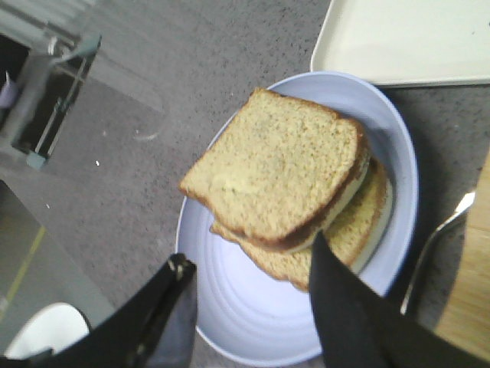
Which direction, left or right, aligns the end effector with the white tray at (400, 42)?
Right, judging by the image.

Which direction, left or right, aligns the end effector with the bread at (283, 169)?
Right, judging by the image.

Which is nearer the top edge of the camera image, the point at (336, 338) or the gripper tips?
The gripper tips are closer to the top edge than the point at (336, 338).

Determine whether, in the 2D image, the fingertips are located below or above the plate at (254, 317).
The fingertips appear above the plate at (254, 317) in the 2D image.

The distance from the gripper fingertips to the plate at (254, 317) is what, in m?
About 0.192 metres straight-line.

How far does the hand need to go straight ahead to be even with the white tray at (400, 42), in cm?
I'd say 20.3 centimetres.

